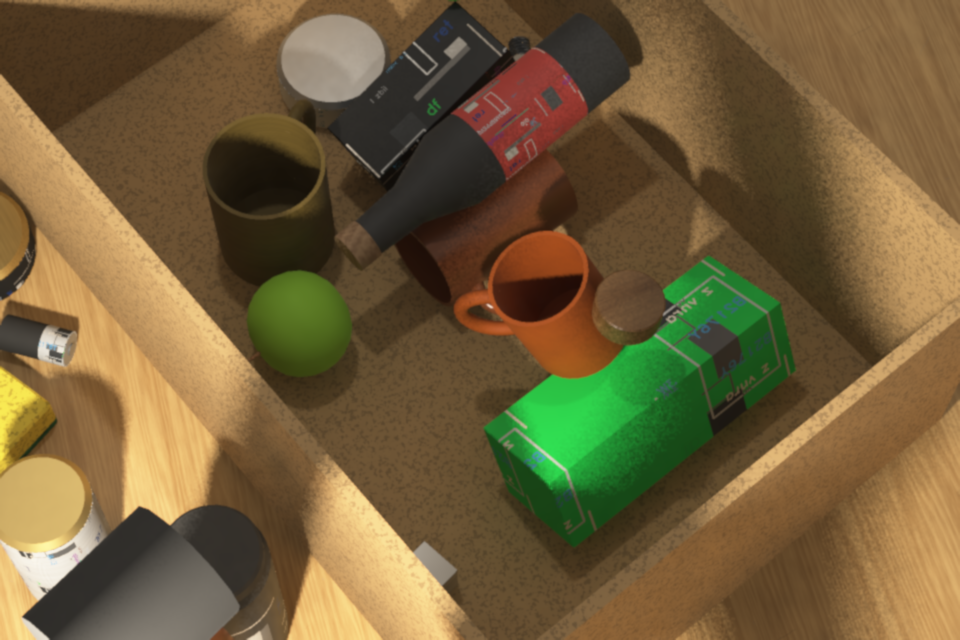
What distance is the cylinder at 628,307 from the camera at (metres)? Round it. Approximately 1.3 meters
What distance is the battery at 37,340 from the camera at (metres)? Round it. Approximately 1.5 meters
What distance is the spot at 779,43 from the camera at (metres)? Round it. Approximately 1.6 meters
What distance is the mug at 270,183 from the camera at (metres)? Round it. Approximately 1.5 meters
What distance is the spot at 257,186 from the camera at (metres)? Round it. Approximately 1.5 meters
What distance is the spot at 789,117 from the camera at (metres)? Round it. Approximately 1.3 meters
